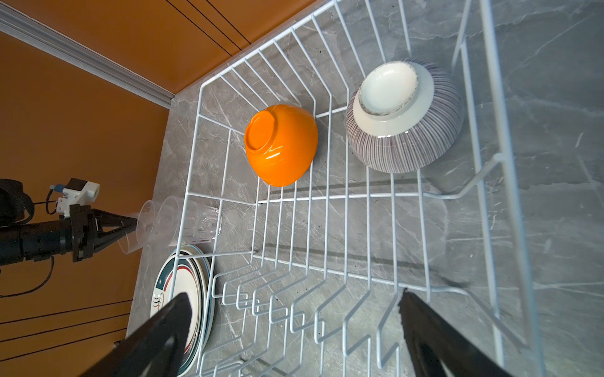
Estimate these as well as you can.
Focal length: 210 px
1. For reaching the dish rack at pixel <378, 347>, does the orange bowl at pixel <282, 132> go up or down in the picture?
down
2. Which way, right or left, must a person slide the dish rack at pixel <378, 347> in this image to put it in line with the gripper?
left
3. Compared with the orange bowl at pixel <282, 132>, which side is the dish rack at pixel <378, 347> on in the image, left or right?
right
